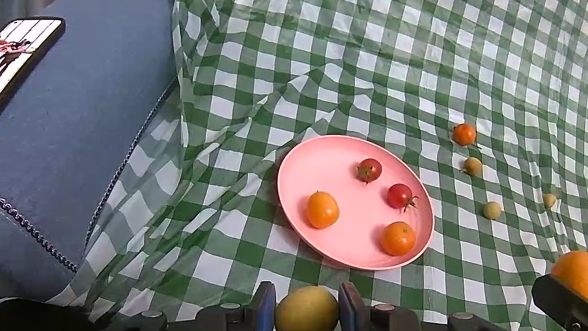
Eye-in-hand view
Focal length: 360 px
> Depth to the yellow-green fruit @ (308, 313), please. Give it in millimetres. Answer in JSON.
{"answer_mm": 127}
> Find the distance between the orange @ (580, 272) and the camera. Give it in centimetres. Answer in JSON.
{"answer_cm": 14}
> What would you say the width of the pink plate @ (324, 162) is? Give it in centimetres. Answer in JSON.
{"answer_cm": 20}
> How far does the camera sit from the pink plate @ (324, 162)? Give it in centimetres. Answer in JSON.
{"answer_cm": 46}
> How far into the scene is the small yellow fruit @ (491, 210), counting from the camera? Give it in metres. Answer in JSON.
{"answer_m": 0.48}
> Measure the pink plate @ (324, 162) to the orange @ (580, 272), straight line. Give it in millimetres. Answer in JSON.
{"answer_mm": 349}
